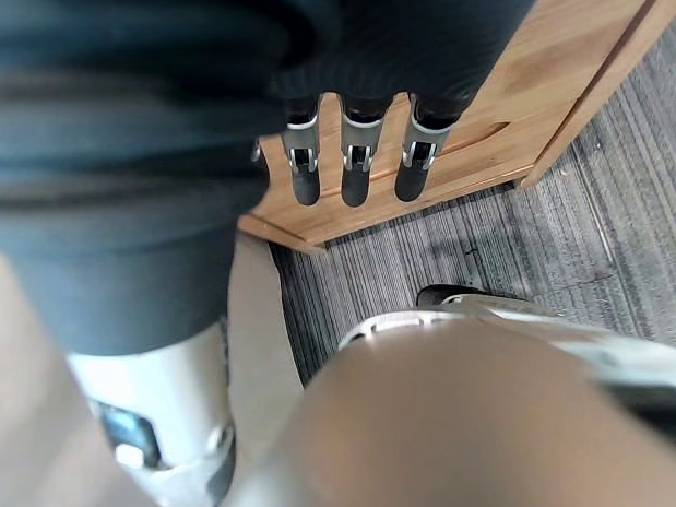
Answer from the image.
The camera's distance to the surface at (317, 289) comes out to 70.7 cm.
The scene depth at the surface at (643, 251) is 56.5 cm.
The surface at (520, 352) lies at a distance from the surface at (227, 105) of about 13.4 cm.
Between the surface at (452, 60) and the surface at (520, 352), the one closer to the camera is the surface at (452, 60).
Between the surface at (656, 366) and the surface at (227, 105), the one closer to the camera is the surface at (227, 105).
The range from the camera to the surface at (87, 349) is 5.9 cm.
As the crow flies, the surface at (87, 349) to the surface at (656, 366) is 17.9 cm.
